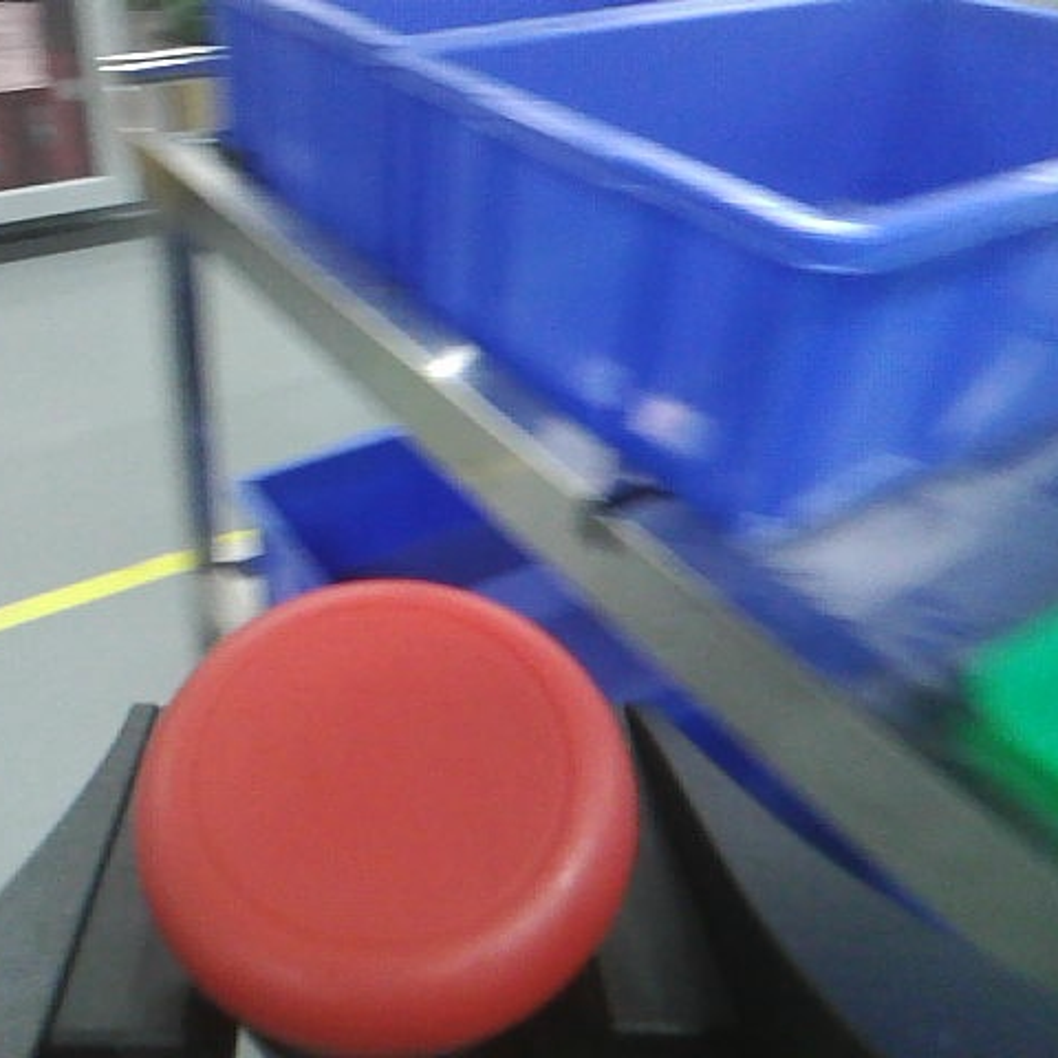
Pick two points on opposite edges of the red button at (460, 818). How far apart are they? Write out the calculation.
Actual size ≈ 4.0 cm
Endpoints: (135, 818), (638, 818)
Apparent size = 638 - 135 = 503 px
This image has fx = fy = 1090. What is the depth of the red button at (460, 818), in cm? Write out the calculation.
Depth = focal length · actual size / apparent size = 1090 · 4.0 / 503 = 8.7 cm
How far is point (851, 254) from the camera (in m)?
0.426
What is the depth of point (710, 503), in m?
0.532
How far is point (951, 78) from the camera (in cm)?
84.8
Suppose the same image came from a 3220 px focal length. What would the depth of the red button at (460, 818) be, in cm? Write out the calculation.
Depth = focal length · actual size / apparent size = 3220 · 4.0 / 503 = 25.6 cm
